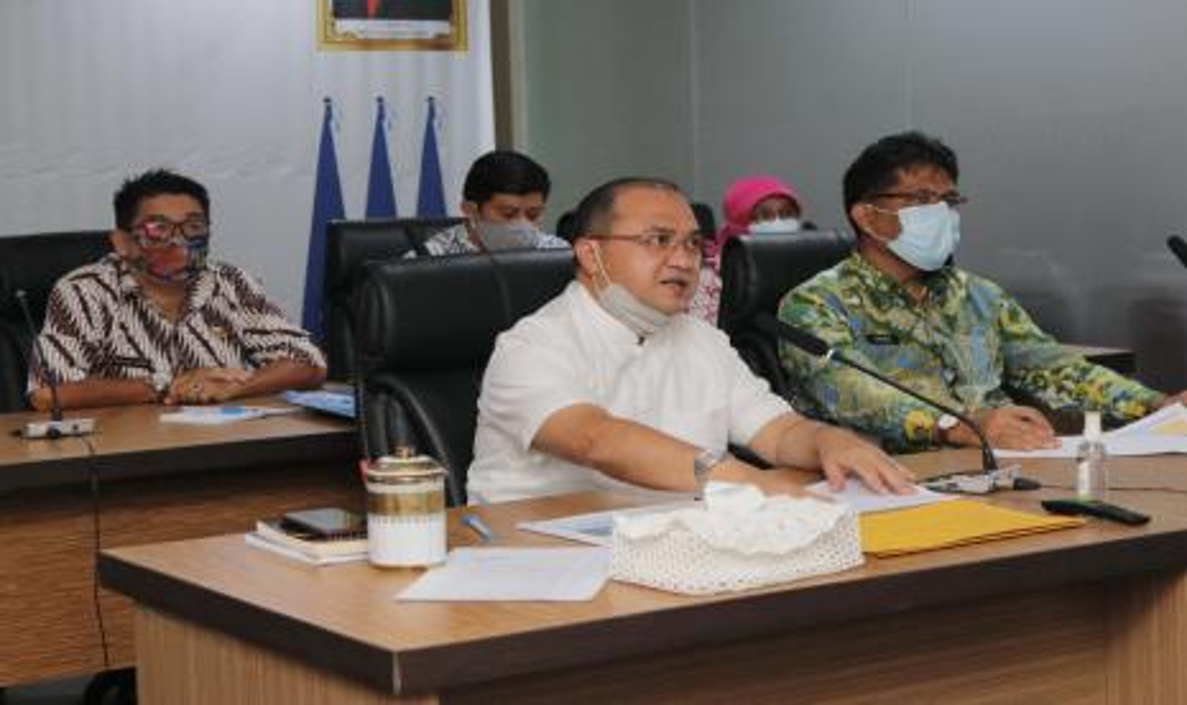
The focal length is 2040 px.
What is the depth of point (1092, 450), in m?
2.76
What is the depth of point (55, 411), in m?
3.83
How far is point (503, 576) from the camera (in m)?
2.27
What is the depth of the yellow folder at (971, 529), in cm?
251.2
